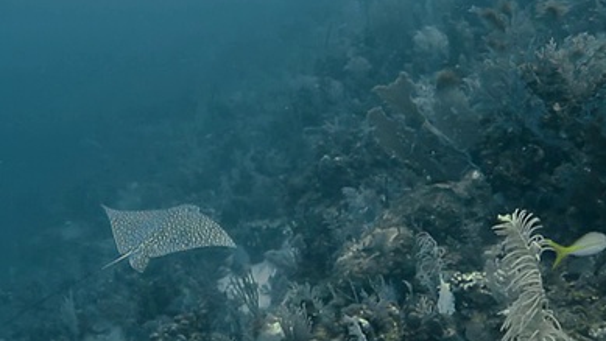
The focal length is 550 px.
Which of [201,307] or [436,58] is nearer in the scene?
[201,307]

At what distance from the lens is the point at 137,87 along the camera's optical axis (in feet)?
105

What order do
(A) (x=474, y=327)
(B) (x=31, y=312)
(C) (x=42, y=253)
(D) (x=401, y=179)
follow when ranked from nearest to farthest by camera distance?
1. (A) (x=474, y=327)
2. (D) (x=401, y=179)
3. (B) (x=31, y=312)
4. (C) (x=42, y=253)

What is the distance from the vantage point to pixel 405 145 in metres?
6.80

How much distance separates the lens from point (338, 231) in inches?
291

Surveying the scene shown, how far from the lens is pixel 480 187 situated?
5.98 m

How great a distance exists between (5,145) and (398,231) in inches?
1285

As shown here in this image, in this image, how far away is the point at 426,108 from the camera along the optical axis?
7.34 m

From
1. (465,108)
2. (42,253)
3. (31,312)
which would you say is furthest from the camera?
(42,253)

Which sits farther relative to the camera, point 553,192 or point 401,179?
point 401,179

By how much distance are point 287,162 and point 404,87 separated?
6.51m

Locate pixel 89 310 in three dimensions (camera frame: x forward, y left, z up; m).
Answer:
(11.01, 4.39, -2.87)

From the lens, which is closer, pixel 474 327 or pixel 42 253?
pixel 474 327

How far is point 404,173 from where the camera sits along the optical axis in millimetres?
7689

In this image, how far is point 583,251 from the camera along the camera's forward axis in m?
3.39

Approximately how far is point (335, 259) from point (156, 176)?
41.9ft

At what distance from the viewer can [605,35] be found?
28.6 feet

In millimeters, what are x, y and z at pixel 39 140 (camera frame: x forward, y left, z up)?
(29346, 14659, 1649)

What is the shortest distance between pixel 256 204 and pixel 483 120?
6.57 m

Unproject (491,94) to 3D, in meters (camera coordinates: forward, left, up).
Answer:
(6.68, -2.24, 0.92)

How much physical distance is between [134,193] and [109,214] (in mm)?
10032

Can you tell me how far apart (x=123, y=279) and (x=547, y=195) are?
959 cm

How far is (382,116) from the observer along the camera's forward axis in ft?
21.8
